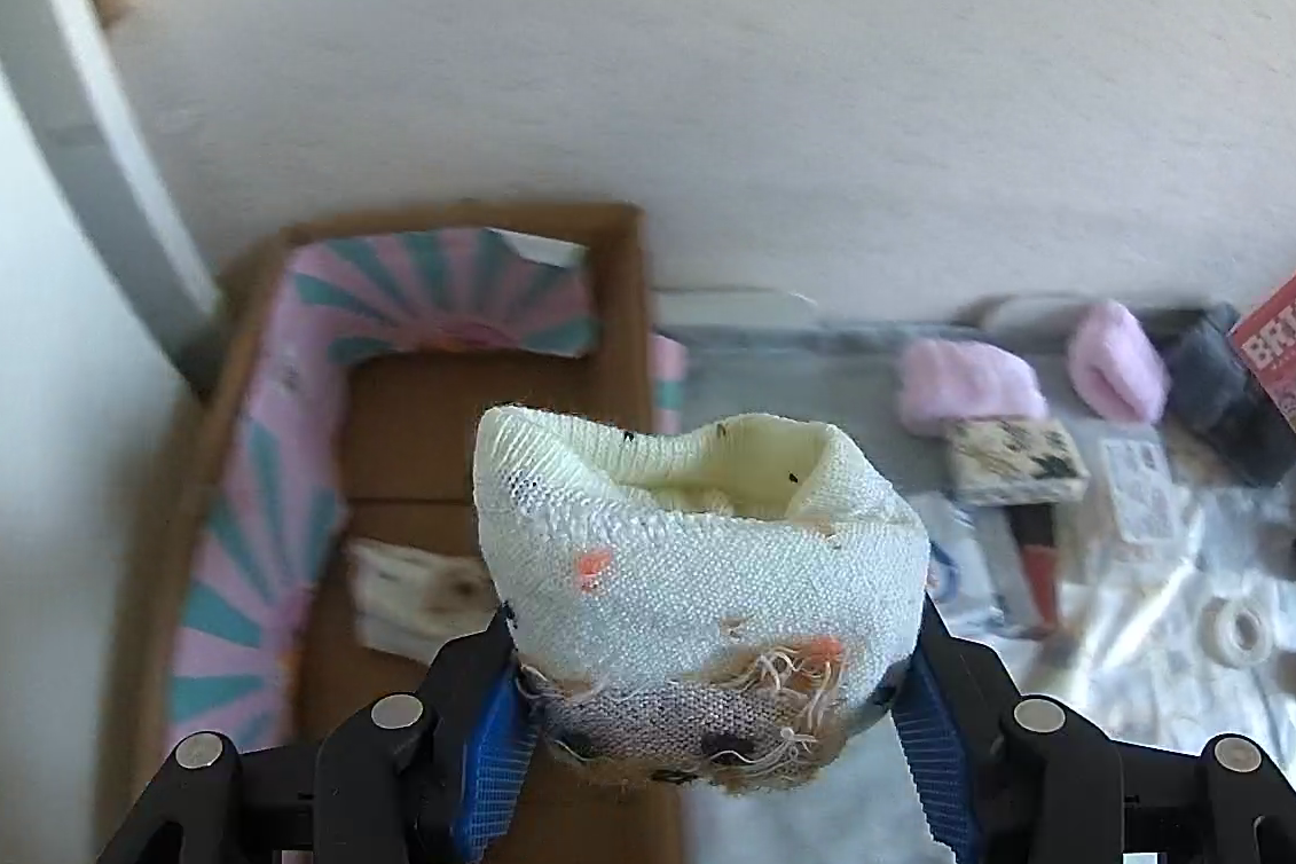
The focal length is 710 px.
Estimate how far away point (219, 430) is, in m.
0.209
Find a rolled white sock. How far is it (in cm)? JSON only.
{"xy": [698, 549], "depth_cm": 8.4}
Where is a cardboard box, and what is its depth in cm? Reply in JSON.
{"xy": [606, 847], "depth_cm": 23.0}
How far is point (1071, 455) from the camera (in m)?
0.322
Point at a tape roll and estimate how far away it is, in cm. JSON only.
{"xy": [1242, 629], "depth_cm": 29.9}
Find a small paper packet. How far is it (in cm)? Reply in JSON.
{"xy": [411, 595], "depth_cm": 25.1}
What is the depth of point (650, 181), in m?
0.258
